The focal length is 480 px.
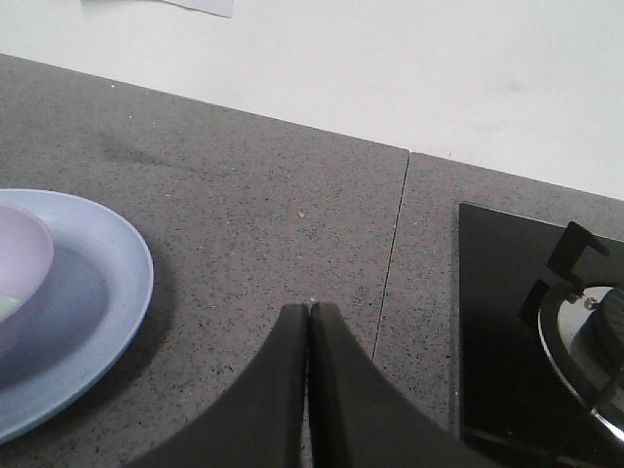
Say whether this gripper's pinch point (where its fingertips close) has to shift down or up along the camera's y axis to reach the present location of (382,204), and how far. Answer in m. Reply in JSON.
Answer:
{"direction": "up", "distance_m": 0.045}

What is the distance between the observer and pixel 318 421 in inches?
3.56

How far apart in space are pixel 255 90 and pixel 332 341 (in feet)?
1.825

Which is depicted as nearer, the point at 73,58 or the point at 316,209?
the point at 316,209

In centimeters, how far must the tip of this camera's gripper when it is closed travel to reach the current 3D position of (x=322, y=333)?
2.3

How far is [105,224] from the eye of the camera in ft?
1.238

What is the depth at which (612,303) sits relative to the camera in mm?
364

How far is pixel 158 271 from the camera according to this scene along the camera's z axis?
38.3 cm

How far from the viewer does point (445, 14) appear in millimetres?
510

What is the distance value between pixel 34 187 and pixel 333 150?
1.037ft

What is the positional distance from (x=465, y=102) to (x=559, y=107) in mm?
99

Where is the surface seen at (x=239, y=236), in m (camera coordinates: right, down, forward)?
(-0.064, 0.016, 0.430)

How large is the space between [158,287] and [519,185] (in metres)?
0.425

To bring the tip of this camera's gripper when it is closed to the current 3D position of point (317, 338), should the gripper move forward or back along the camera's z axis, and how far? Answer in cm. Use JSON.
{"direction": "back", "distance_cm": 2.4}

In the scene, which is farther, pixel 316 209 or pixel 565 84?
pixel 565 84

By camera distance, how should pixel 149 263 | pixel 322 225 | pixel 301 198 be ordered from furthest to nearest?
pixel 301 198 → pixel 322 225 → pixel 149 263

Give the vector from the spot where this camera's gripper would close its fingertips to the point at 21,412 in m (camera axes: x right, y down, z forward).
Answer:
(-0.152, 0.073, 0.135)

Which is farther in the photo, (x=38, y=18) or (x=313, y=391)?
(x=38, y=18)

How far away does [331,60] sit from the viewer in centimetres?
56.9

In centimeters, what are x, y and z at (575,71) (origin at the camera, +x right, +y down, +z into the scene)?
(27.8, -15.5, 51.0)

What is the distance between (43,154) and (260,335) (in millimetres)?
313

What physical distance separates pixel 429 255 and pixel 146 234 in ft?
0.832

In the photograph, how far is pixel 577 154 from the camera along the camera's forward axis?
22.05 inches

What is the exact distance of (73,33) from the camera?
2.064 feet

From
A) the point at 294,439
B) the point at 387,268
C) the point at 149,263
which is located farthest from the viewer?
the point at 387,268

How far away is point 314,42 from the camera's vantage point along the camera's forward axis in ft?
1.840

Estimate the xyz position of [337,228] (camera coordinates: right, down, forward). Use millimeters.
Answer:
(26, 10, 459)
